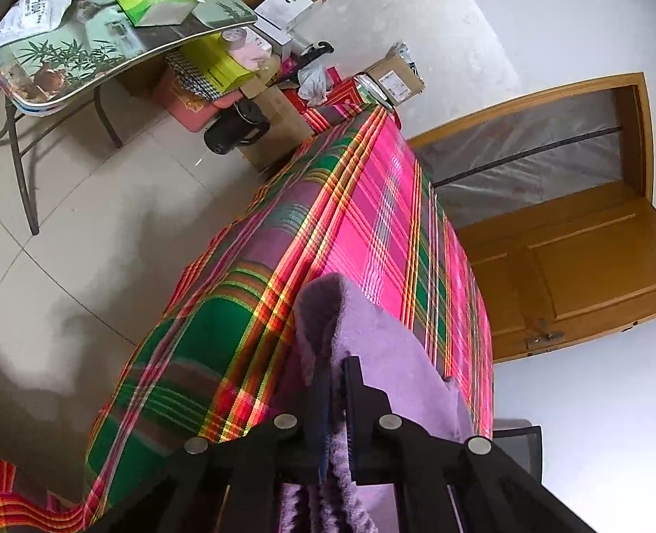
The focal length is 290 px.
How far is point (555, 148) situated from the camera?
1.233 metres

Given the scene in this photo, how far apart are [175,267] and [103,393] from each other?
0.430 m

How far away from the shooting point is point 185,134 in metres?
0.936

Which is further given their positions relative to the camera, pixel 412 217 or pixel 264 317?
pixel 412 217

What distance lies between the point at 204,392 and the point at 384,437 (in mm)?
78

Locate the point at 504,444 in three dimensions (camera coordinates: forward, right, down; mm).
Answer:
(921, 781, 776)

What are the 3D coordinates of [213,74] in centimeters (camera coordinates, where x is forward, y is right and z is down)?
(76.1, -38.6, -65.4)

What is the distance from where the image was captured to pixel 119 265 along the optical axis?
2.109 ft

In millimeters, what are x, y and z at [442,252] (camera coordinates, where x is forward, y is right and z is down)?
(507, 211, -28)

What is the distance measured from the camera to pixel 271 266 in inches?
6.37

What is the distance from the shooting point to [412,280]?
1.108 feet

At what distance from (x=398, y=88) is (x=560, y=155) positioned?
1.164 meters

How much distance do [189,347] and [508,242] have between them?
5.905 feet

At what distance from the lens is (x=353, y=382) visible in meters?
0.101

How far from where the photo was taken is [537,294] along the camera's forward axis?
113.7 centimetres

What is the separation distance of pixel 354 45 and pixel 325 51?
0.127m

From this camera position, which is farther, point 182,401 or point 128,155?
point 128,155

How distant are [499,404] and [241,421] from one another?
1464 mm

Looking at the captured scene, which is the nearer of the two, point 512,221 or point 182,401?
point 182,401

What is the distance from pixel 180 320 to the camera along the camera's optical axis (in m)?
0.160

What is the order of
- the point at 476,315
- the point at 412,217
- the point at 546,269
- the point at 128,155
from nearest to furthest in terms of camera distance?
the point at 412,217, the point at 476,315, the point at 128,155, the point at 546,269

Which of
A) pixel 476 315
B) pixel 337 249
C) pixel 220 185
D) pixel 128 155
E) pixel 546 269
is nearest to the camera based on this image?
pixel 337 249

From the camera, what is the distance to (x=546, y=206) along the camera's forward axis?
1.462 meters
